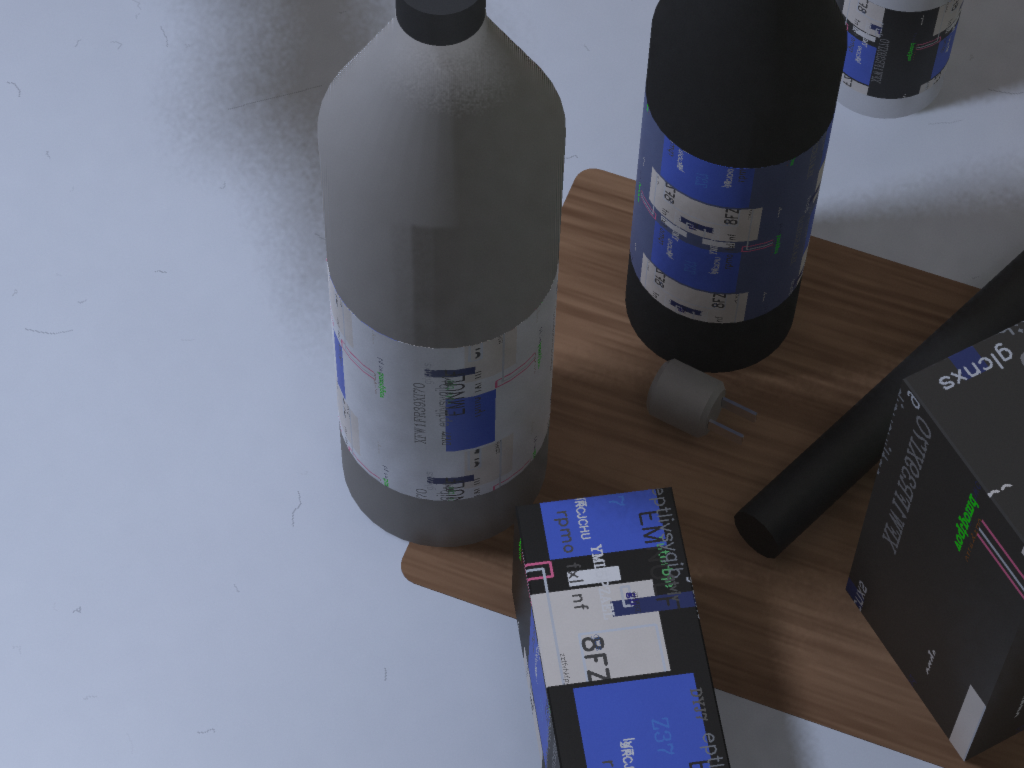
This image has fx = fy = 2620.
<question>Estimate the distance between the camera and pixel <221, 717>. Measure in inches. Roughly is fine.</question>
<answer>42 in.</answer>
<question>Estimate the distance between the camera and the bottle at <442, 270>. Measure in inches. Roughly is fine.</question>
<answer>36 in.</answer>
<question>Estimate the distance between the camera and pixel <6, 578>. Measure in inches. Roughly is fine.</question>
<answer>43 in.</answer>
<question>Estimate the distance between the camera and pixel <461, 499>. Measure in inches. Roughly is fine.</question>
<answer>42 in.</answer>
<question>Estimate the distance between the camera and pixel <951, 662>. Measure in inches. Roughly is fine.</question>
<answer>40 in.</answer>
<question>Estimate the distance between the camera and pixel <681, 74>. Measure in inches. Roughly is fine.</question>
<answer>39 in.</answer>
